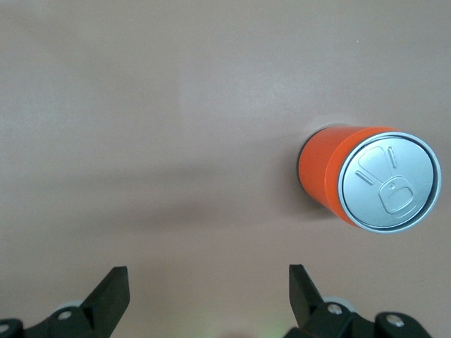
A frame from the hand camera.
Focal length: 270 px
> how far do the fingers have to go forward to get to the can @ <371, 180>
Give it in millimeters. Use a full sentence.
Along the tool axis, the can @ <371, 180> sits beyond the tool tip by 263 millimeters.
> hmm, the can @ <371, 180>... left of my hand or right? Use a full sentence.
In the photo, the can @ <371, 180> is found to the right of the gripper.
